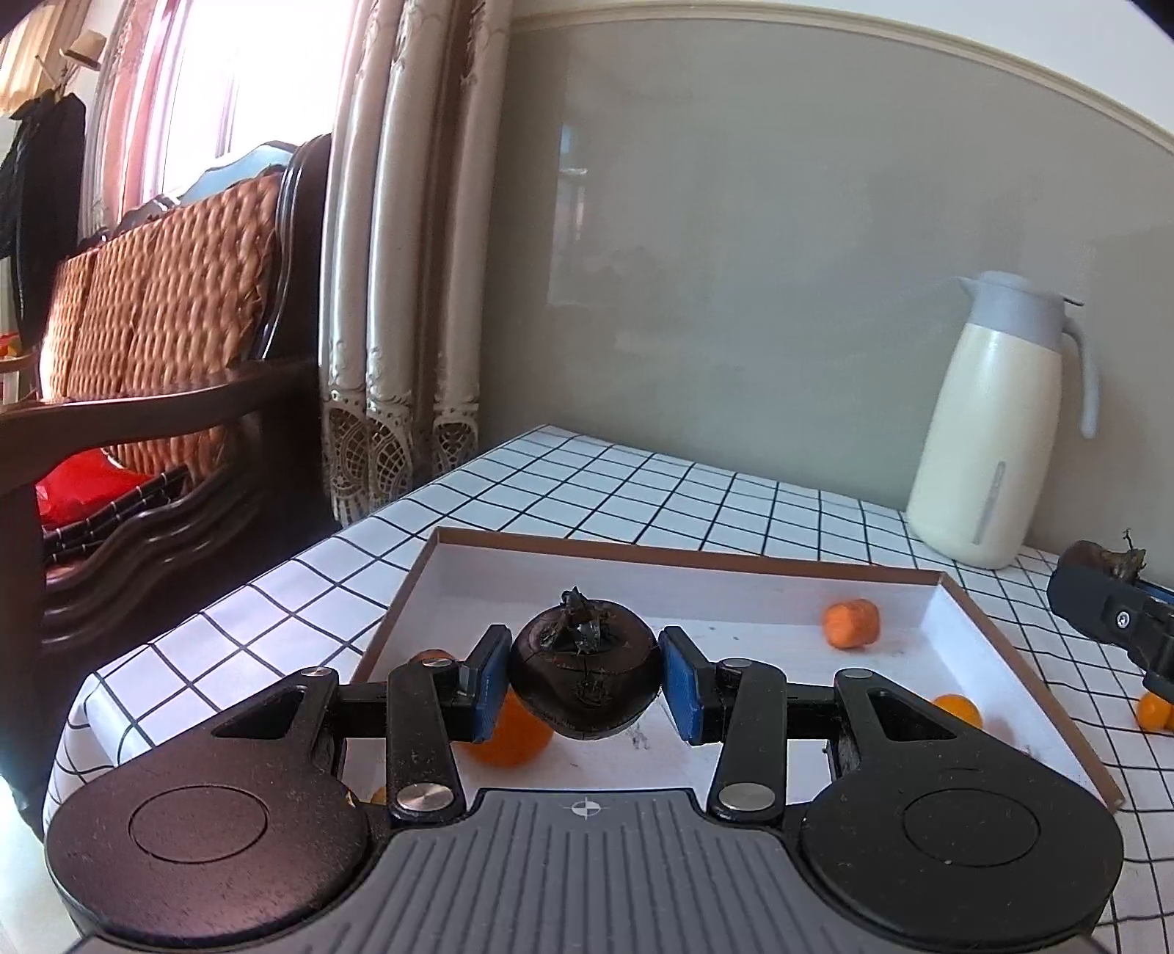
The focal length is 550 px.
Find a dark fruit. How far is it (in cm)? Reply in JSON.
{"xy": [585, 664], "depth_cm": 12.4}
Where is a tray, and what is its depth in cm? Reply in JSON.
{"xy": [760, 607], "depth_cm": 31.8}
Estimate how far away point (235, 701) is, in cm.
21.4
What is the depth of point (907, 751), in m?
0.06
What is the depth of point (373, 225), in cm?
51.4
